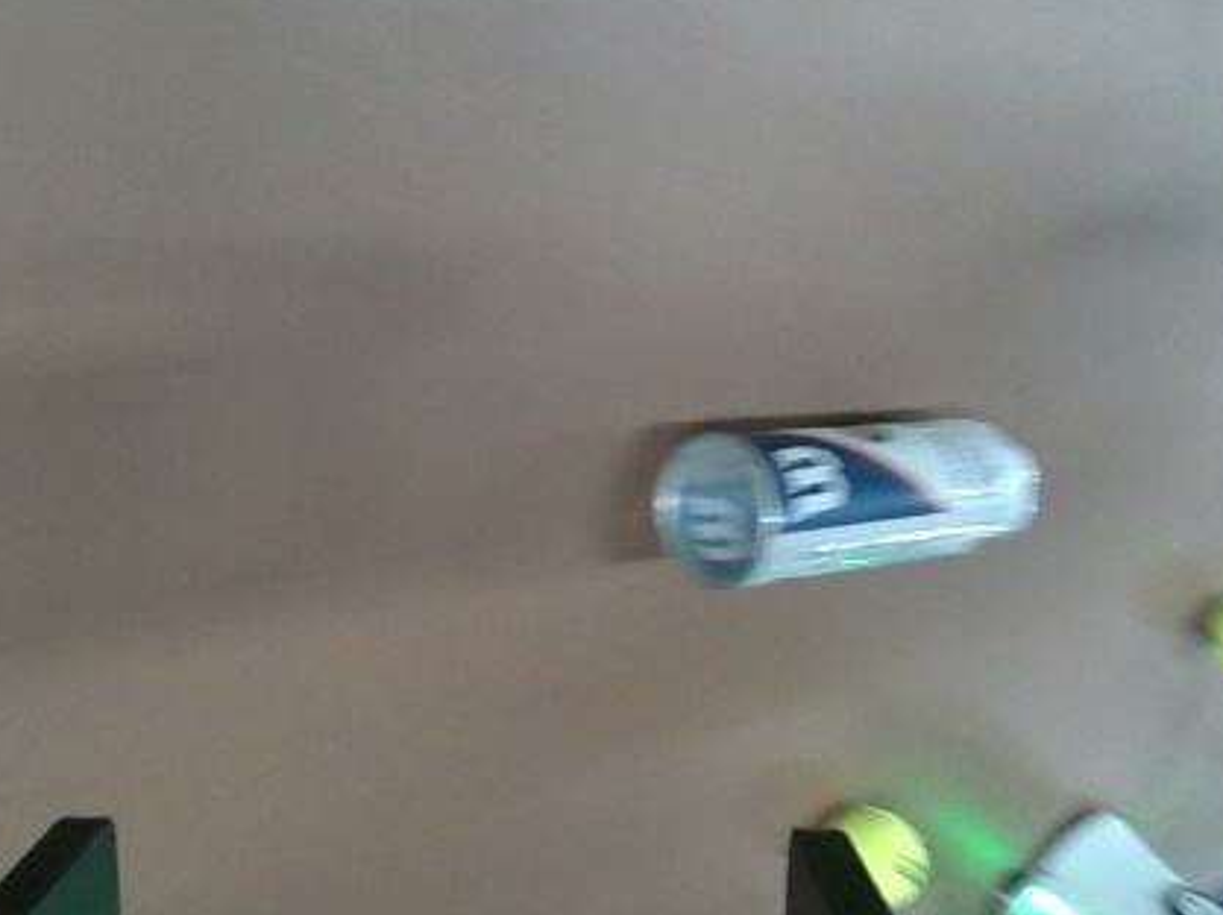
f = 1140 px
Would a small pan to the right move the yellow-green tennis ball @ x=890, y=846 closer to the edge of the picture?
No.
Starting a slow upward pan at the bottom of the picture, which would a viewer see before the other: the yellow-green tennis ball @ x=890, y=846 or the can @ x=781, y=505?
The yellow-green tennis ball.
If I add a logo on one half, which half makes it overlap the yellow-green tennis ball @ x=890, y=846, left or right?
Right.
